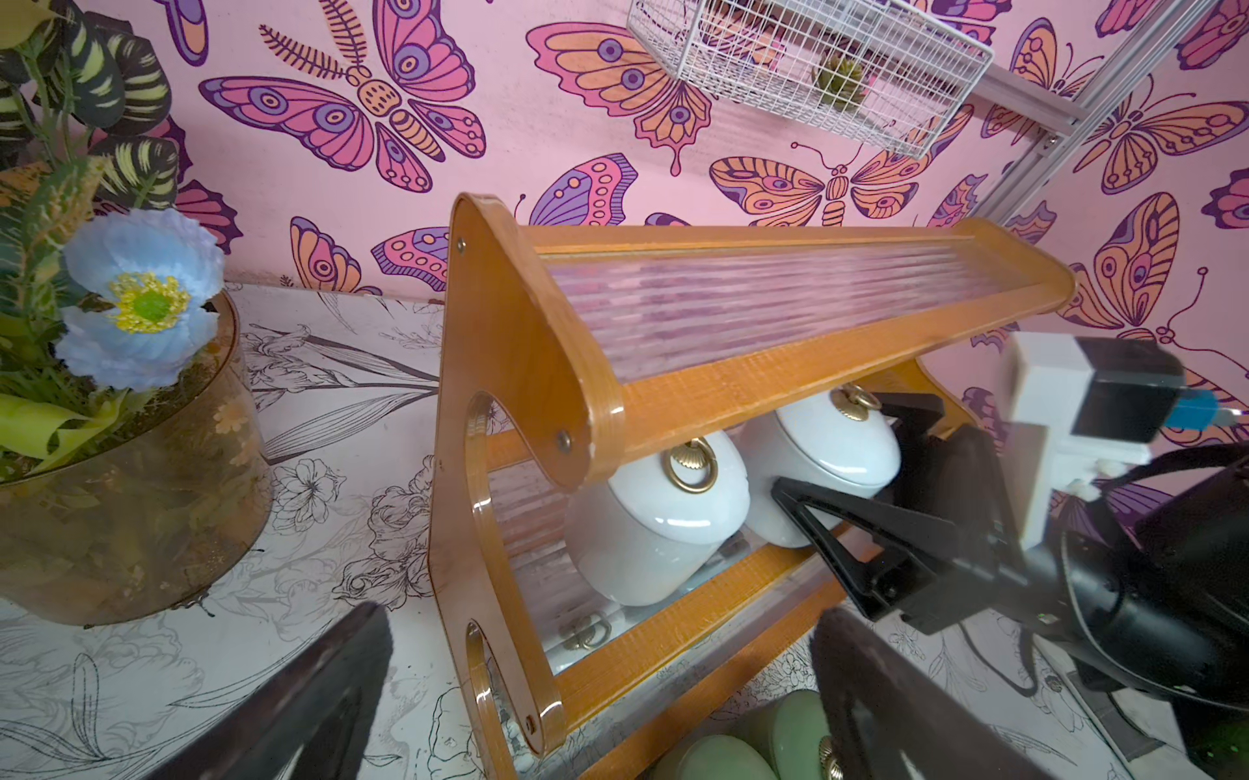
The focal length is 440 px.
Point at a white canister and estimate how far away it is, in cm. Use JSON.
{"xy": [648, 524], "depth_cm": 17.9}
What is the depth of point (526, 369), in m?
0.129
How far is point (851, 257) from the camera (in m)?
0.275
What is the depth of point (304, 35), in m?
0.376
